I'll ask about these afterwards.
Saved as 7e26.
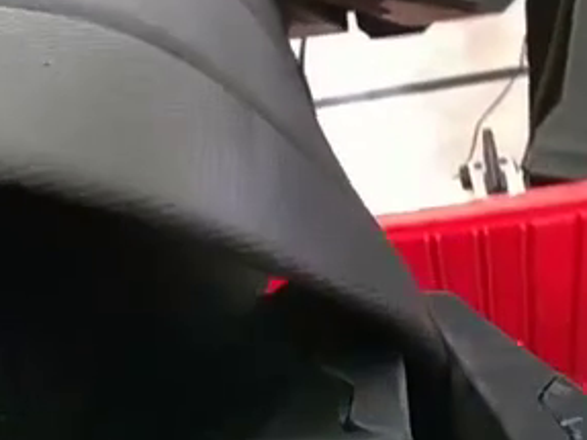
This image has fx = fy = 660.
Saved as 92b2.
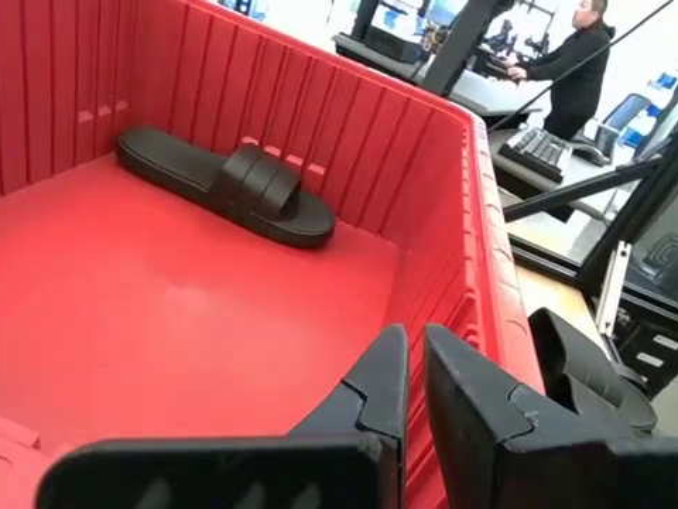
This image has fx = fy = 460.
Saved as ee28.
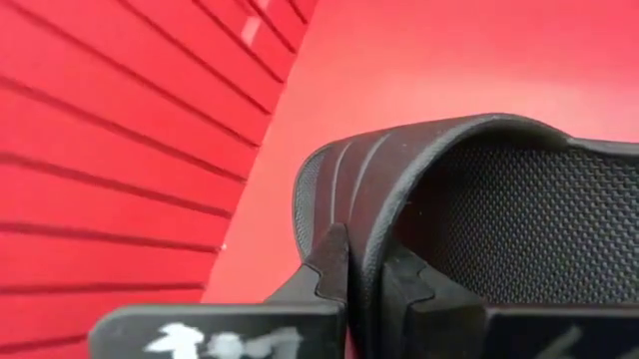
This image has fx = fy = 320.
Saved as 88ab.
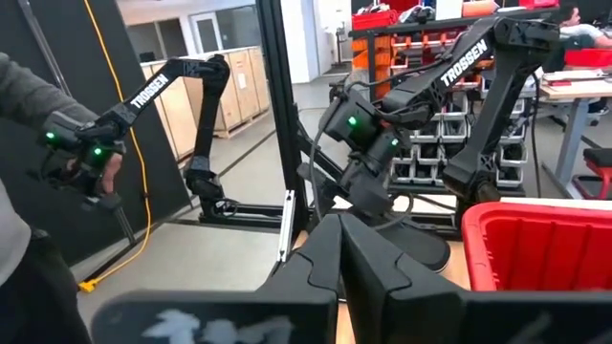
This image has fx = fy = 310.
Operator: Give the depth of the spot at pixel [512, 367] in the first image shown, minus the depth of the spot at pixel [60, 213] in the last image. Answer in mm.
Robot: -1856 millimeters
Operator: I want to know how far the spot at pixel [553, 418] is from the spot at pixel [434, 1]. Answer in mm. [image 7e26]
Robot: 101 millimeters
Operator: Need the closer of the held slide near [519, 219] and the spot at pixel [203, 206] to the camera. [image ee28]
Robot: the held slide near [519, 219]
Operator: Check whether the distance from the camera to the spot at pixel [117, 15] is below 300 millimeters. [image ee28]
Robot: yes
